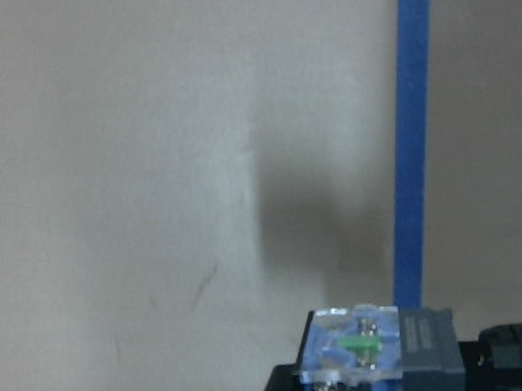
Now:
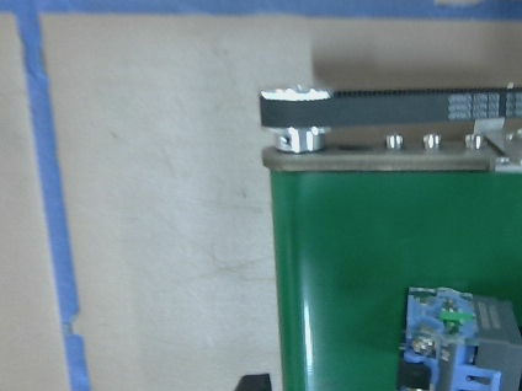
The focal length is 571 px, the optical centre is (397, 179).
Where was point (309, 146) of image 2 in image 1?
out of view
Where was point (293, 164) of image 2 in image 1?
out of view
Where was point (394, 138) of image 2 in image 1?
out of view
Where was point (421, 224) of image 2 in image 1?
out of view
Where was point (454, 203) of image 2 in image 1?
out of view
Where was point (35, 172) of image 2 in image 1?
out of view
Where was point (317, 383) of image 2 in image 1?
out of view
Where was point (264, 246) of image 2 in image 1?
out of view
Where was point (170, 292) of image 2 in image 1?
out of view
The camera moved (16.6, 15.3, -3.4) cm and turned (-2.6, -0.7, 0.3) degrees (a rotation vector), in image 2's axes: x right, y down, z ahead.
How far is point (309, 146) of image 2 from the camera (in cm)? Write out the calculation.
Same point in image 1: out of view, so can't triangulate
Estimated depth ≈ 19.8 cm
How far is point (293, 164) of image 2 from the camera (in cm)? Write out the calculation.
Same point in image 1: out of view, so can't triangulate
Estimated depth ≈ 19.6 cm
